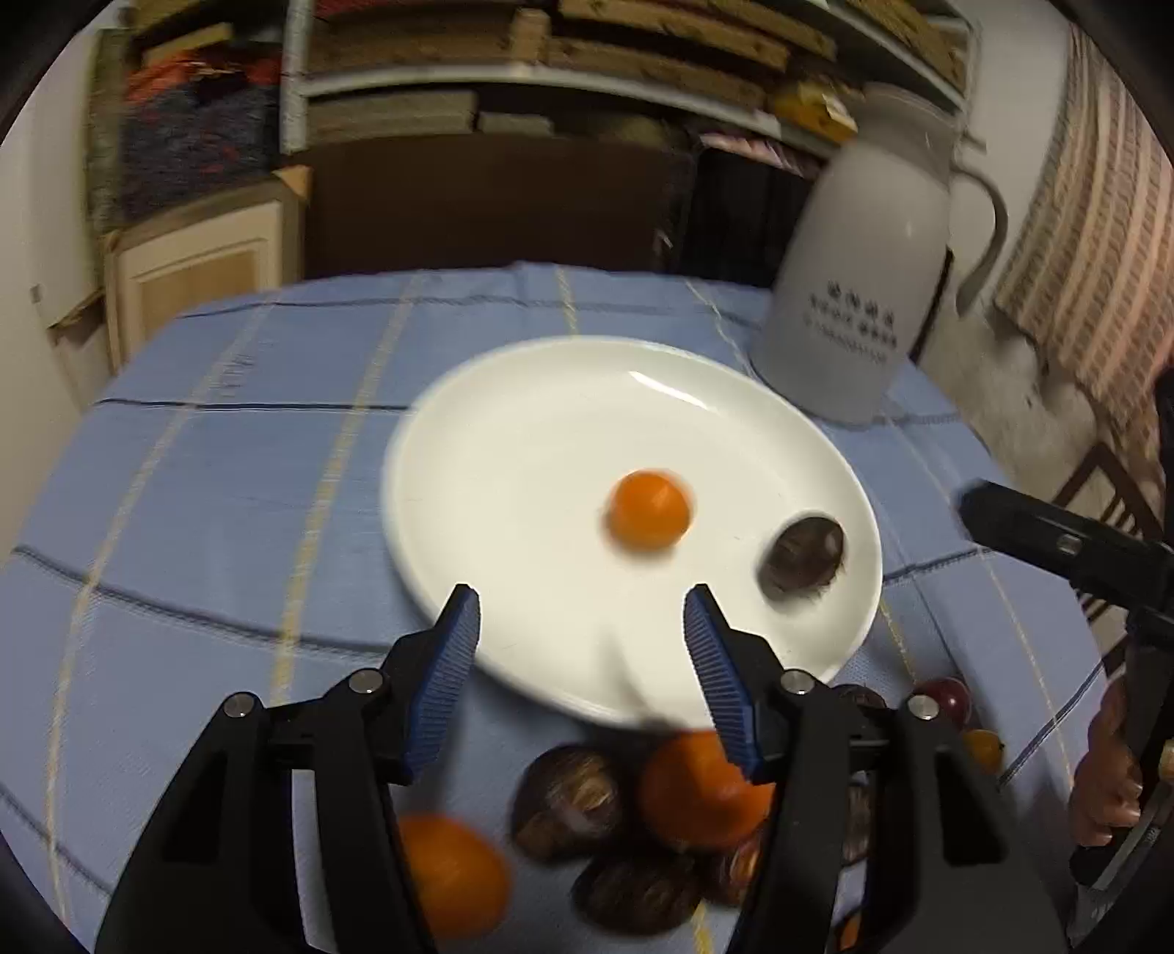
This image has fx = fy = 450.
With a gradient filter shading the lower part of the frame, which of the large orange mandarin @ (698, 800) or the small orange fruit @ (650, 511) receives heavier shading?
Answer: The large orange mandarin.
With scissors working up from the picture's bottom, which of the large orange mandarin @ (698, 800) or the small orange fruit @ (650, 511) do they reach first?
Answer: The large orange mandarin.
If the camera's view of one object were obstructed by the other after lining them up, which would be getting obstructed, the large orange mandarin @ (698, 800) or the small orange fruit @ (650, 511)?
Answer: The small orange fruit.
